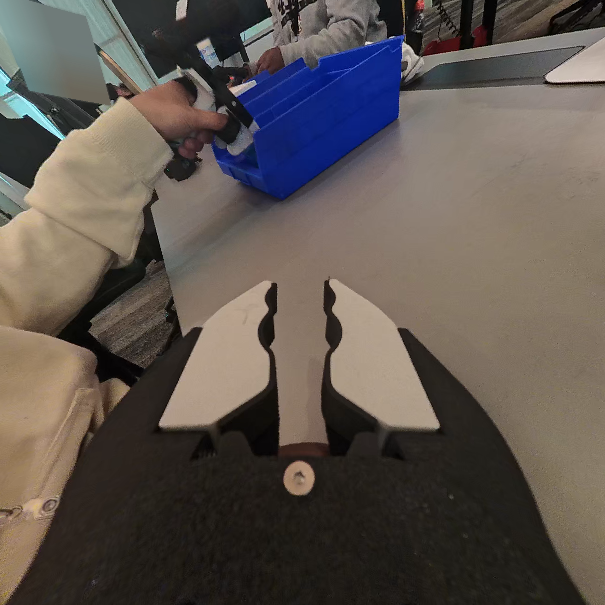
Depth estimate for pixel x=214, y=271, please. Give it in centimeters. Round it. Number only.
35
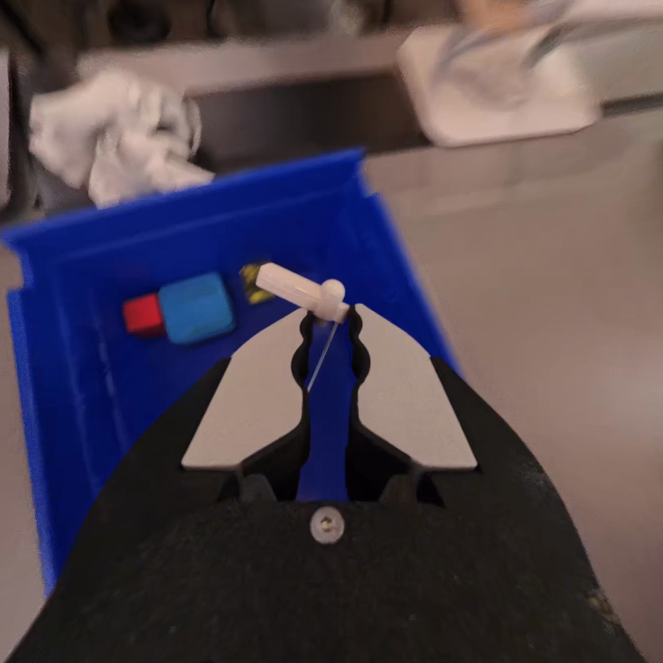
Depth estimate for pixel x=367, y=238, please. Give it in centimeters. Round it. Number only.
20
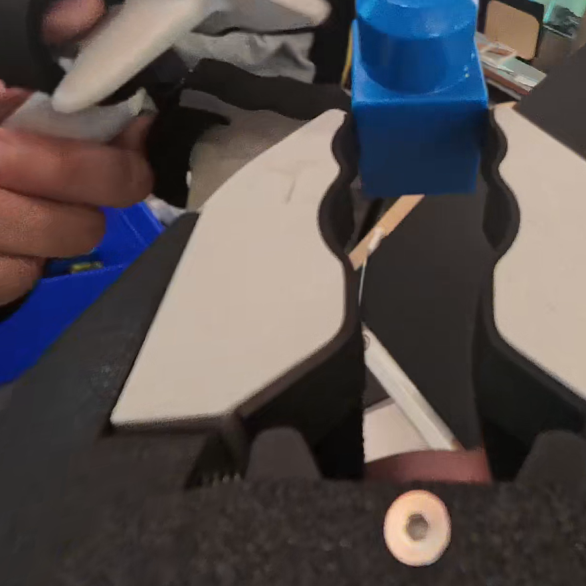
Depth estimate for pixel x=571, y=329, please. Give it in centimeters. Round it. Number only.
7
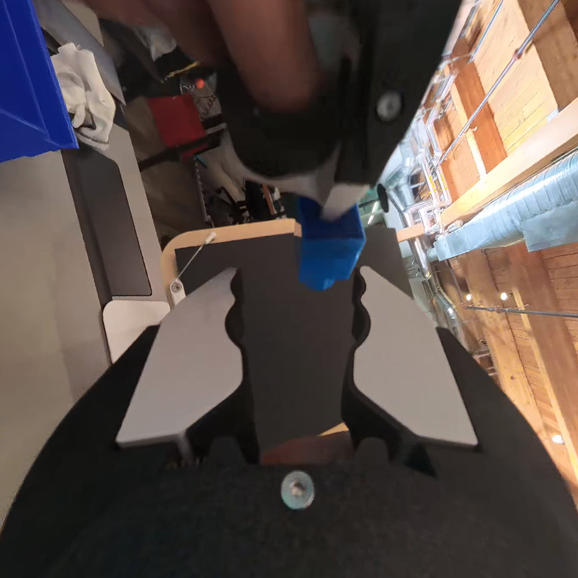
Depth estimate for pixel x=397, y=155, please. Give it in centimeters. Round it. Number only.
492
